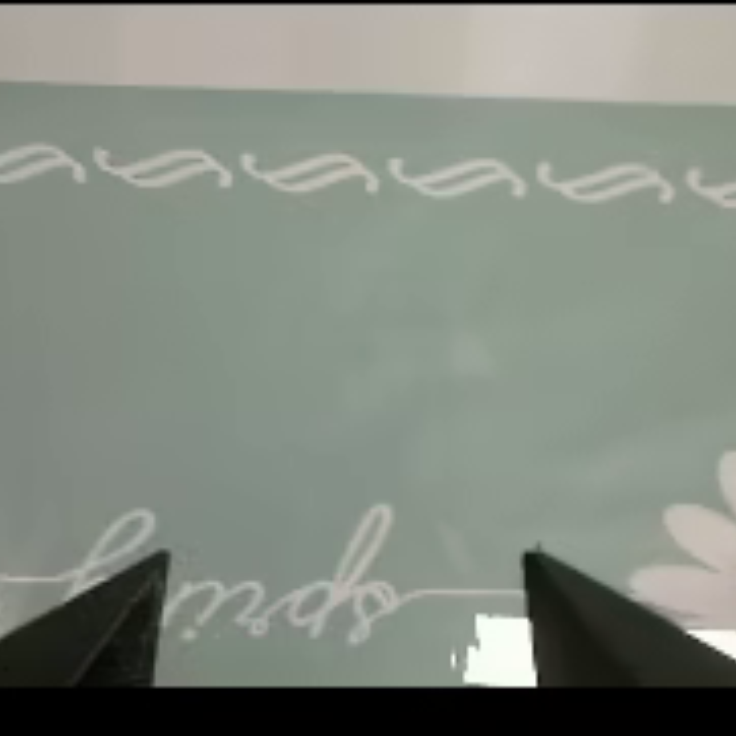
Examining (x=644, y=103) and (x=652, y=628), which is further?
(x=644, y=103)

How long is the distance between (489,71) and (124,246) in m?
0.101

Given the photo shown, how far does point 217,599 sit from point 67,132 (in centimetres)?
13.6

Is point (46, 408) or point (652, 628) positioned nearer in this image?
point (652, 628)

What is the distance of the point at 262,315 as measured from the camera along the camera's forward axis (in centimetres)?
24.4

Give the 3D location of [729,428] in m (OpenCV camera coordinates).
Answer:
(0.097, 0.017, 0.254)

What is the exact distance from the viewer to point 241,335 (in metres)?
0.246

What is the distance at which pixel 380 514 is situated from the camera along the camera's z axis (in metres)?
0.262

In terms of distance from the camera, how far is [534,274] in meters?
0.241

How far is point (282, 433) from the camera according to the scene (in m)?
0.254

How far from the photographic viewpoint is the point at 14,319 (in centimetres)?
24.4

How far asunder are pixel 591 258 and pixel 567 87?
1.66 inches

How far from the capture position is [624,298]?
24.3cm

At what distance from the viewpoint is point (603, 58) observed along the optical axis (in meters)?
0.225

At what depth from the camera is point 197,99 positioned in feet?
0.747

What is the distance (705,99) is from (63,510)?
0.200 metres

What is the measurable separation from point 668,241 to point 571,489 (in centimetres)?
7.2

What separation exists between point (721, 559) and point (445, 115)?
0.479 feet

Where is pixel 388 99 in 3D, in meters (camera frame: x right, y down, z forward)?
(0.005, -0.065, 0.228)

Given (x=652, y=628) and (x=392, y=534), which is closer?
(x=652, y=628)

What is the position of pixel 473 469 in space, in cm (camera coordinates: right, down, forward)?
(2.9, 2.8, 25.8)
